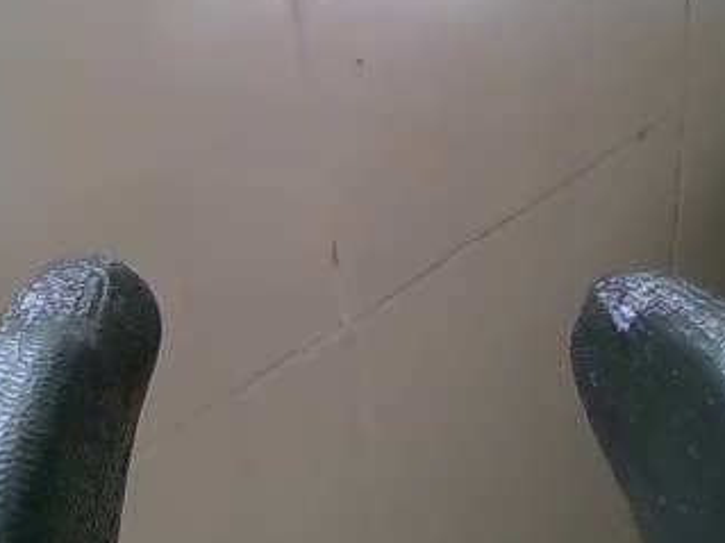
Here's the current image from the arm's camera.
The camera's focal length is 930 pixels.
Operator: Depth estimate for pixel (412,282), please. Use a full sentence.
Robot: In camera coordinates, pixel (412,282) has a depth of 37.3 centimetres.
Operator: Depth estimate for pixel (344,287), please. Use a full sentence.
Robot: In camera coordinates, pixel (344,287) has a depth of 34.8 centimetres.
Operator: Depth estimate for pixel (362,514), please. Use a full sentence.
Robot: In camera coordinates, pixel (362,514) has a depth of 41.5 centimetres.
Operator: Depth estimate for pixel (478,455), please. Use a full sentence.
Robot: In camera coordinates, pixel (478,455) has a depth of 45.8 centimetres.
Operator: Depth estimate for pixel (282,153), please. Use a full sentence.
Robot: In camera coordinates, pixel (282,153) has a depth of 30.2 centimetres.
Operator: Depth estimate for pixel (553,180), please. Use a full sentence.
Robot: In camera coordinates, pixel (553,180) has a depth of 40.8 centimetres.
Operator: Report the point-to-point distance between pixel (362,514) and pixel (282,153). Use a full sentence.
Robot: The vector from pixel (362,514) to pixel (282,153) has a length of 18.5 centimetres.
